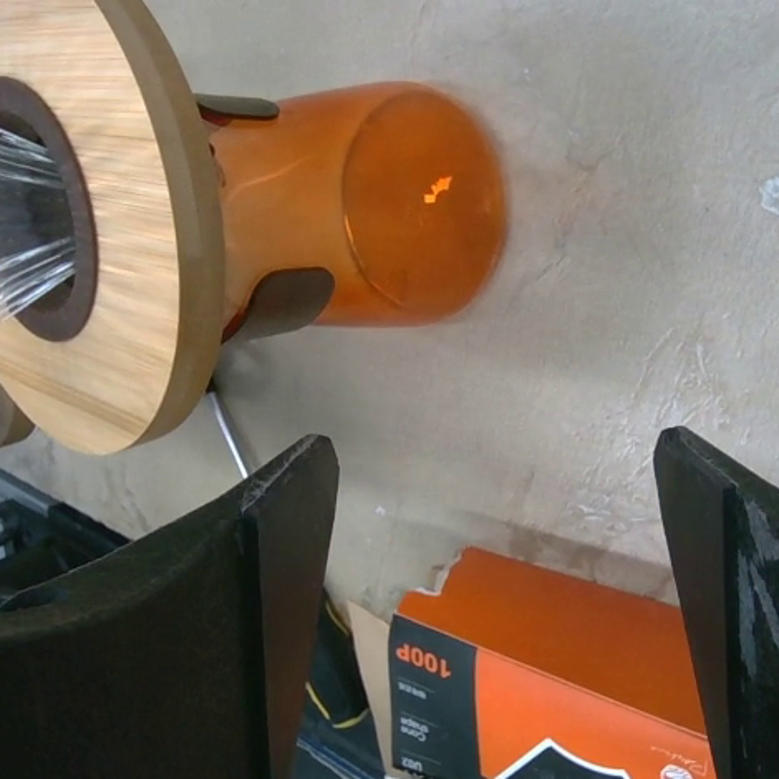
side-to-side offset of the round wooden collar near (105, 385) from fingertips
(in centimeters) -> left by 9.0cm
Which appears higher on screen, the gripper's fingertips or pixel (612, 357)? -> pixel (612, 357)
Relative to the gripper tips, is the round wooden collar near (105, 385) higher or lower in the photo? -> higher
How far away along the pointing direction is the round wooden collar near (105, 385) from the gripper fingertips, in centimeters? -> around 3.8cm
